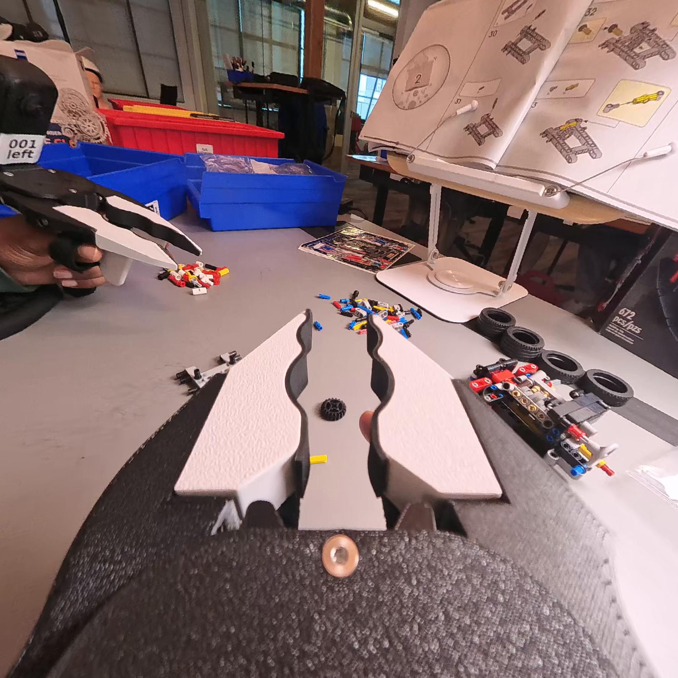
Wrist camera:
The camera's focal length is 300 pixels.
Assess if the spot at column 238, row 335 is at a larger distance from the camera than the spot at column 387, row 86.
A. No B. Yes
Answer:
A
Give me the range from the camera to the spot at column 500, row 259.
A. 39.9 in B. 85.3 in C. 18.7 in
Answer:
B
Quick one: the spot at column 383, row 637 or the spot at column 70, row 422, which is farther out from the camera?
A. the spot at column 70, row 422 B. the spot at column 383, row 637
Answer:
A
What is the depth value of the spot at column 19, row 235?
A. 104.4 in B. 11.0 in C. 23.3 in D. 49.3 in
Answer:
B
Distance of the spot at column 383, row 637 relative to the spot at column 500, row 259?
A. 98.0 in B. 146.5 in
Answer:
A
